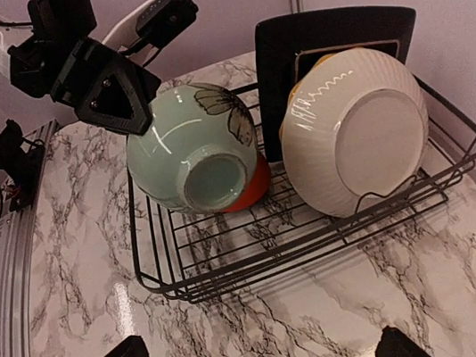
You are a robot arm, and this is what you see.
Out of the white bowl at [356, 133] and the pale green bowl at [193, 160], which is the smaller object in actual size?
pale green bowl
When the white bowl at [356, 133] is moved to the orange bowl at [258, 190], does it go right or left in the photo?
left
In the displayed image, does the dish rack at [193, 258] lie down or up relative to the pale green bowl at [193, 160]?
down
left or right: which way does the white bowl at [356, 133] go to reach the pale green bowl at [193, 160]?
left
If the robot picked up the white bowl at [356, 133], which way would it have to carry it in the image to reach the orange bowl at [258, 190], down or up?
down
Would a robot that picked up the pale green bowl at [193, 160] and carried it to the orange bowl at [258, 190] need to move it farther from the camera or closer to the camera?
farther
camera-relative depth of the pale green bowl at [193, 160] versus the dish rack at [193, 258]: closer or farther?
closer
